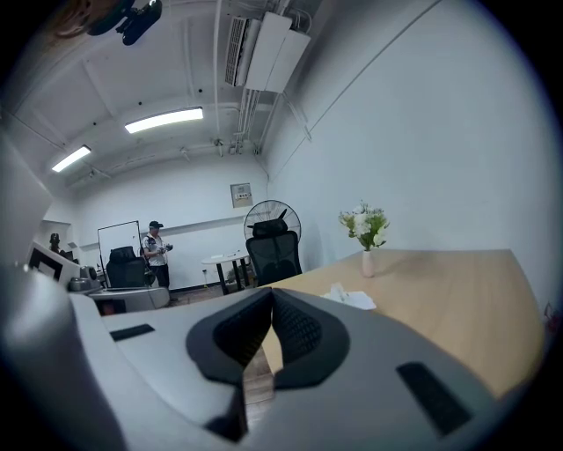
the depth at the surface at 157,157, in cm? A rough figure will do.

It's 219 cm away.

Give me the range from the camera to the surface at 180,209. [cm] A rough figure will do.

Approximately 252 cm.

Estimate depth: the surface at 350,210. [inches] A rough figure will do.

Maybe 44 in.

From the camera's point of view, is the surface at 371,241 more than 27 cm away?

yes

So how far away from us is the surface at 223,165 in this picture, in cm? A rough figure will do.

It's roughly 287 cm from the lens.

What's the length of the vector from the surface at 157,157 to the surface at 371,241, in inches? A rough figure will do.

Best guess: 150 in.

